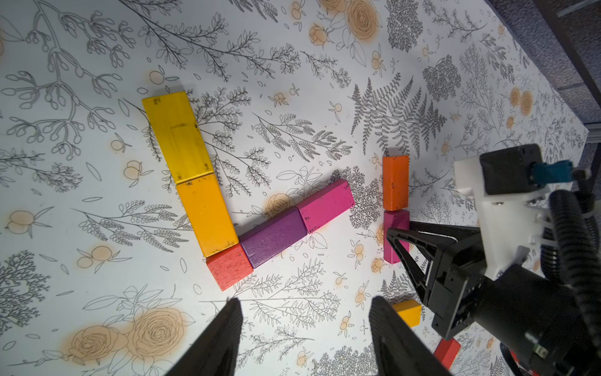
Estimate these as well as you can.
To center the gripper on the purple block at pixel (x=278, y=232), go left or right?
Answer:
left
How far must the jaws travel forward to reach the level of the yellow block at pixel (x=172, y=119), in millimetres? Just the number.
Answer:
96
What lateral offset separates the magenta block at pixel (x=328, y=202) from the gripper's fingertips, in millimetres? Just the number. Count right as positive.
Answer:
26
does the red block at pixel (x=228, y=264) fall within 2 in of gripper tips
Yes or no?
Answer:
no
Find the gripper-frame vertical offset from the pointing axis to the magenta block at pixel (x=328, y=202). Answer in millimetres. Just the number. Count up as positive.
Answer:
-23
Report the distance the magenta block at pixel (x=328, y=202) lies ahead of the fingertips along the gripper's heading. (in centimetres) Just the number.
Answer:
12.4
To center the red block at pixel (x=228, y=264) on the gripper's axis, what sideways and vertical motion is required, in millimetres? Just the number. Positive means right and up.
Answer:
[-65, -50]
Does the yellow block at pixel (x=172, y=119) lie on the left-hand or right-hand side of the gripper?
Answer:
left
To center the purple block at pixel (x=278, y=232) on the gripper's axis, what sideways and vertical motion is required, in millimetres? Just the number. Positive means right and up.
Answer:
[-23, -37]
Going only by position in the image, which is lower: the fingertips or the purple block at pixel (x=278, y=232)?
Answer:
the fingertips
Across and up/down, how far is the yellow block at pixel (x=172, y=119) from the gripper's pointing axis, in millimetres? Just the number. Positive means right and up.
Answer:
[-96, 60]
